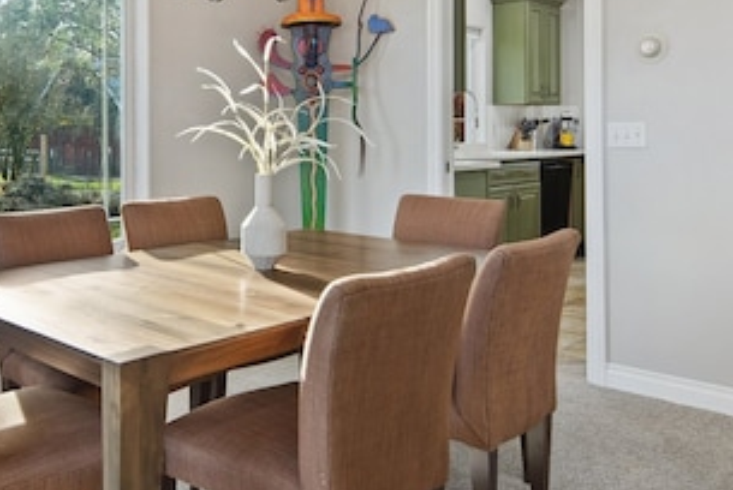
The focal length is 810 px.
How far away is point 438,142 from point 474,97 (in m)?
2.57

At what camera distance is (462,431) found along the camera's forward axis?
209 cm

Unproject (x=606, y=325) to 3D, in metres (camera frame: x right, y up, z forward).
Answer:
(1.06, -0.35, 3.90)

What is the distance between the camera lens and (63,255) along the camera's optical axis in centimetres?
261

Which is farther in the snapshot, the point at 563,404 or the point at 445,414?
the point at 563,404

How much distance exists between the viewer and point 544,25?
6.90 metres

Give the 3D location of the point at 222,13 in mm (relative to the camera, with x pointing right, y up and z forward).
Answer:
(-790, 1270, 4277)

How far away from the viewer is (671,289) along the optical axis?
374cm

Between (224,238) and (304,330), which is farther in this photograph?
(224,238)

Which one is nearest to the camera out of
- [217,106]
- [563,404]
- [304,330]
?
[304,330]

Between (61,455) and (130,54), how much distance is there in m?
2.67

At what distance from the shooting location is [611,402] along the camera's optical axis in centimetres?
370

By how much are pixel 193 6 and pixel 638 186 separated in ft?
7.65

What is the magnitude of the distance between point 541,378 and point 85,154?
2500 mm

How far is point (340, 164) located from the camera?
4.77 m

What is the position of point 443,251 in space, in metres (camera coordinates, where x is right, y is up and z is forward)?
(0.24, -0.01, 2.73)

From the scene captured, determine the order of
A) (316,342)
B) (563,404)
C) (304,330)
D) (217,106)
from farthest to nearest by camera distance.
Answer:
(217,106) > (563,404) > (304,330) > (316,342)

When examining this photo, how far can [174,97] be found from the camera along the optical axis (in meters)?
4.05

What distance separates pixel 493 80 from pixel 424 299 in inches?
217

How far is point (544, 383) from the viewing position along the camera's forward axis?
229 cm

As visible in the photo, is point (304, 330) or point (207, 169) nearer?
point (304, 330)

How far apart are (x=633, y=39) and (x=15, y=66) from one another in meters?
2.75

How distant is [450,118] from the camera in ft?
14.6
